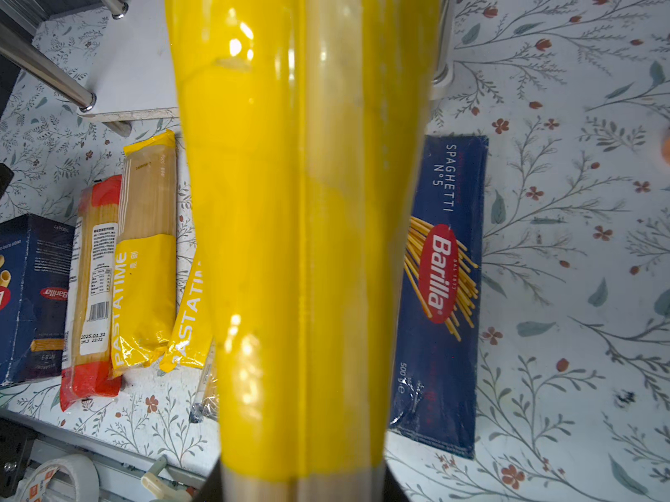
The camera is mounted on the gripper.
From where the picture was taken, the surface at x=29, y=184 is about 440 millimeters away.
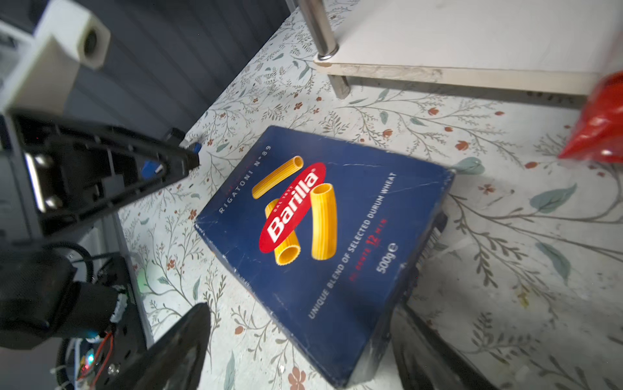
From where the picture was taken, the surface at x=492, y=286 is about 158 millimeters away.
